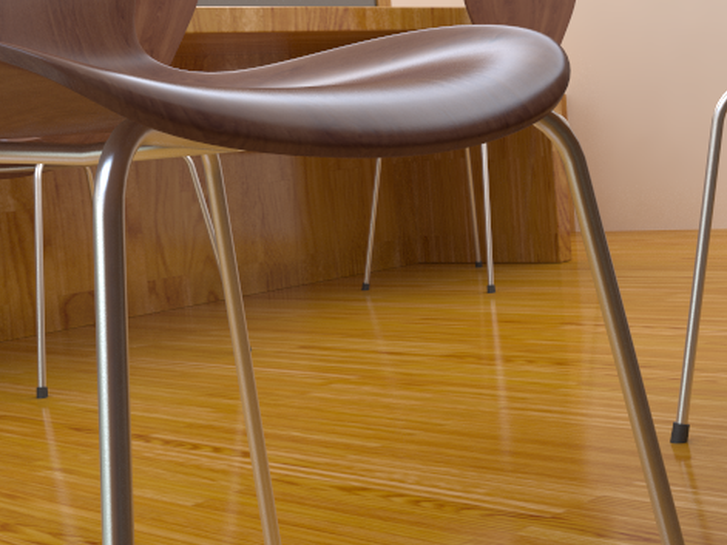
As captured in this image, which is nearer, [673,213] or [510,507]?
[510,507]

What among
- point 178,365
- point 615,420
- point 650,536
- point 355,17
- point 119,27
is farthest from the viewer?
point 355,17

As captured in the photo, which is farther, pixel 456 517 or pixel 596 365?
pixel 596 365

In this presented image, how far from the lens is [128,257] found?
2.94 meters

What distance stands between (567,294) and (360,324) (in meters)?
0.45

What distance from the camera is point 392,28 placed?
2.88 metres

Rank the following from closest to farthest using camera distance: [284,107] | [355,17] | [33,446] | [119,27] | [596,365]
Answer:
[284,107], [119,27], [33,446], [596,365], [355,17]

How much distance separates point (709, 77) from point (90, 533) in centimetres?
295

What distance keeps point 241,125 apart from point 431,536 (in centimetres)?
69

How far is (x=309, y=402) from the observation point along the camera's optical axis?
1.81 m

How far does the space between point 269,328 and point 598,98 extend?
1.84 meters

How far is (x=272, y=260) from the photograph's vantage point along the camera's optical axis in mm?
3245

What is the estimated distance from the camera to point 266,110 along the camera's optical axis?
1.81ft

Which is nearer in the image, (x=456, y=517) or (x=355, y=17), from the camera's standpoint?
(x=456, y=517)

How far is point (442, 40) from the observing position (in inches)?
31.9

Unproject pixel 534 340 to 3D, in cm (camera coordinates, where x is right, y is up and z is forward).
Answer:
(27, -11, 217)

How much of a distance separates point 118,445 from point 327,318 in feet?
7.03

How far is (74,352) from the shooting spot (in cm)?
247

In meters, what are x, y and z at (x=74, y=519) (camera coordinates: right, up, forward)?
(-0.28, -0.24, 1.30)

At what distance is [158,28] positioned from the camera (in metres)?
2.18

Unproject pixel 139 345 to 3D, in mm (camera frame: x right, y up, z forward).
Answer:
(-412, -133, 2496)

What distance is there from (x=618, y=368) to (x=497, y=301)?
194 centimetres

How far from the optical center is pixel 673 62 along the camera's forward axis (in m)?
3.90
